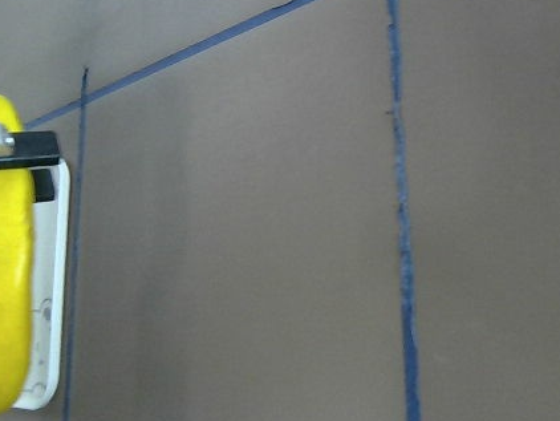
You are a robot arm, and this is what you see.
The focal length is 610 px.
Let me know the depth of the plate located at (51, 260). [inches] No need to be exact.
roughly 27 in

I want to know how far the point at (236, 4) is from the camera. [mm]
roughly 523 mm

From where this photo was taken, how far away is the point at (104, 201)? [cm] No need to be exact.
roughly 63 cm

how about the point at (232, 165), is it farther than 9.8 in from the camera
yes

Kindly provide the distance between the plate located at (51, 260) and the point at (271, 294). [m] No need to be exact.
roughly 0.33 m

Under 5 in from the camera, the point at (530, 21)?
no

